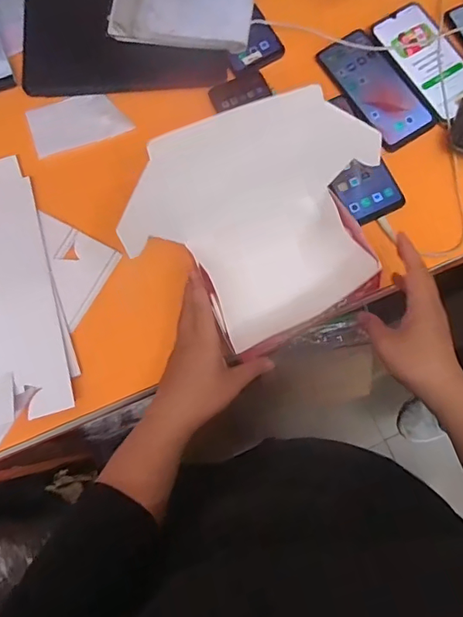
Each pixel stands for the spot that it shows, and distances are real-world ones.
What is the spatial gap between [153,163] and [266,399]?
647 mm

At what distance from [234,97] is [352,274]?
10.64 inches

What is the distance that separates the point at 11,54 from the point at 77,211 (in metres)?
0.233

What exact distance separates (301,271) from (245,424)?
20.97 inches

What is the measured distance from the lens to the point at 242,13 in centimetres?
60.8

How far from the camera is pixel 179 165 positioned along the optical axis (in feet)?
1.571

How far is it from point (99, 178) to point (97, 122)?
3.18 inches

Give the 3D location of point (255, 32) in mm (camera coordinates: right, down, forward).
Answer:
(31, -353, 618)

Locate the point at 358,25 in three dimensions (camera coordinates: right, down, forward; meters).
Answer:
(0.169, -0.379, 0.648)

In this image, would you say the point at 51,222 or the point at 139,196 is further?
the point at 51,222

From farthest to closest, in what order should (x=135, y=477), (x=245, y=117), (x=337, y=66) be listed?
(x=337, y=66) → (x=245, y=117) → (x=135, y=477)

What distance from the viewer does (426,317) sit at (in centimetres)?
43.4

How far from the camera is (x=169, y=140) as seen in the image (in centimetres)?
46.9

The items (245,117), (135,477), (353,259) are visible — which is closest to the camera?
(135,477)

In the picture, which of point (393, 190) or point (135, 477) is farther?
point (393, 190)

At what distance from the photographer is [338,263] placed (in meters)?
0.535

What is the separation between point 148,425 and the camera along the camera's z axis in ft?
1.471

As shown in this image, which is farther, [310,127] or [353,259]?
[353,259]

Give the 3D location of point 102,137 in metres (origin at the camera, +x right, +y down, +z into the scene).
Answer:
(-0.163, -0.217, 0.612)

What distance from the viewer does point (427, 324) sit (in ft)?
1.414

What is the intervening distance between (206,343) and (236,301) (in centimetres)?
7.2

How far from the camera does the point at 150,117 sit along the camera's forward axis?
2.015ft

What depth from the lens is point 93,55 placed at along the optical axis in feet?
2.003
